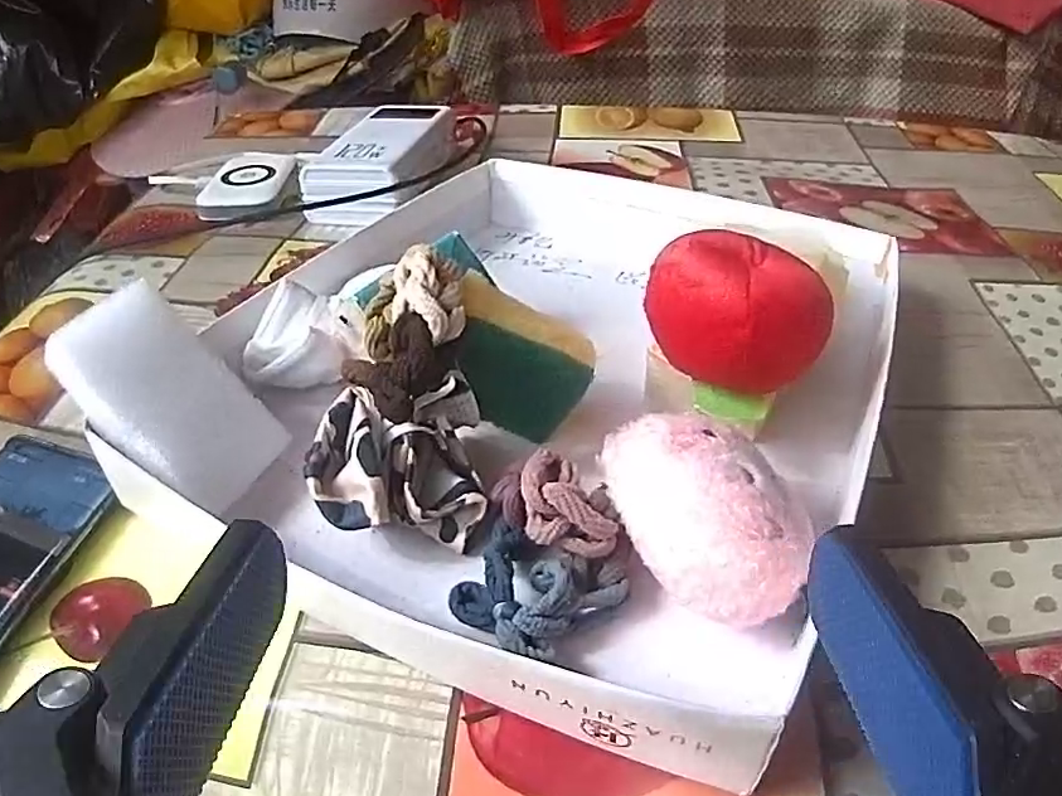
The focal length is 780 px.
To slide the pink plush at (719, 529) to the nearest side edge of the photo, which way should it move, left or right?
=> Right
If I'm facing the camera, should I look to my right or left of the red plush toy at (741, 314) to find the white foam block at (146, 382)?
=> Right
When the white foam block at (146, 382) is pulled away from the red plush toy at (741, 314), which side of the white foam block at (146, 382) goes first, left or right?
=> Left
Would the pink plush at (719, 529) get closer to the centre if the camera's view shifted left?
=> No
